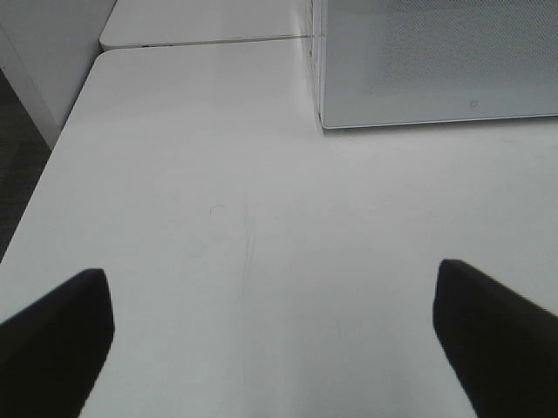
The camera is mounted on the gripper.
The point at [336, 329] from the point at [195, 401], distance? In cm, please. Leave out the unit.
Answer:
12.3
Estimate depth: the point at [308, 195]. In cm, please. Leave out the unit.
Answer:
45.9
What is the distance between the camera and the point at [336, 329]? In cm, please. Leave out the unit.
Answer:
35.8
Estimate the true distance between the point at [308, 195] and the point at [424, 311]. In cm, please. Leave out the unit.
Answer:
16.3
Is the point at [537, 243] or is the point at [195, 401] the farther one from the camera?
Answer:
point at [537, 243]
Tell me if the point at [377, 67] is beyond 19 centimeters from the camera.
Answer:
yes
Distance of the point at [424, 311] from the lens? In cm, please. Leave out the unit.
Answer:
36.3
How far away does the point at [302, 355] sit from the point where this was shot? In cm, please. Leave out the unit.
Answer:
34.5
